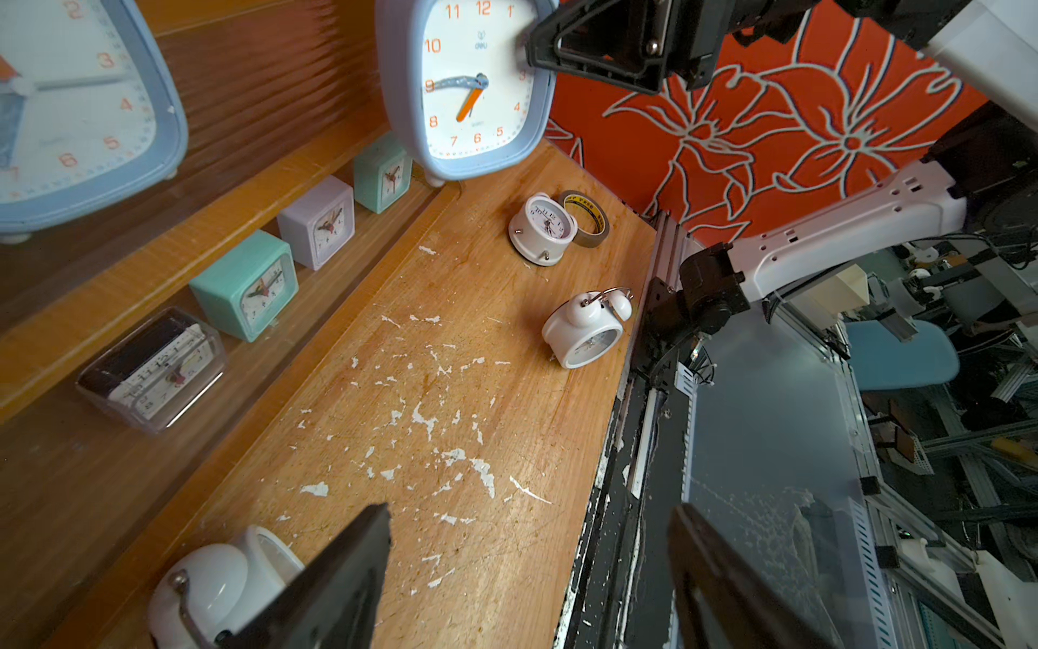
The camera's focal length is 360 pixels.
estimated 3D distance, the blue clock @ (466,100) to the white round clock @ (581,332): 23.6 cm
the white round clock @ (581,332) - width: 10.2 cm
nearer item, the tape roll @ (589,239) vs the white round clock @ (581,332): the white round clock
